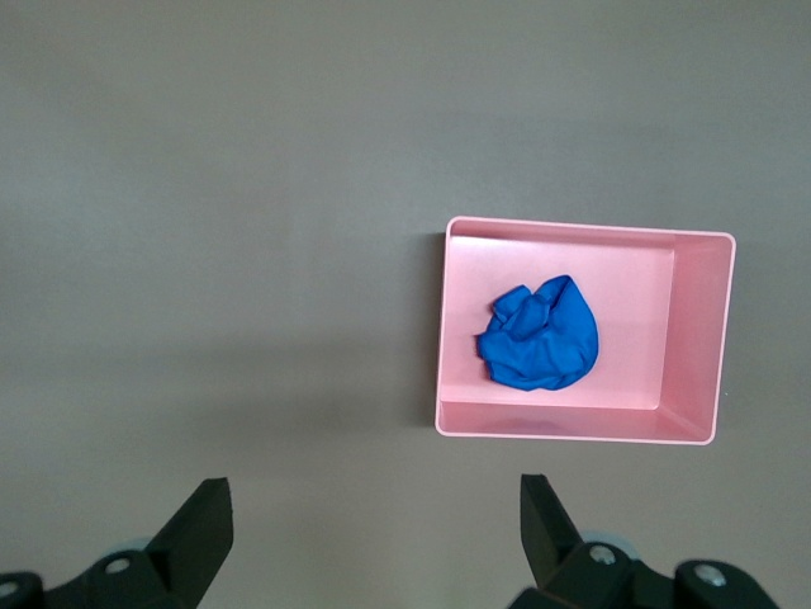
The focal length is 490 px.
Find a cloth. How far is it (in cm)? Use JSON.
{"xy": [541, 334], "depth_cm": 60.9}
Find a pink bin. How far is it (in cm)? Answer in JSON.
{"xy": [583, 426], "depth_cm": 58.9}
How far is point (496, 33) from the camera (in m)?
0.604
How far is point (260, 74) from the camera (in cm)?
60.1
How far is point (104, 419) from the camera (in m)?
0.637
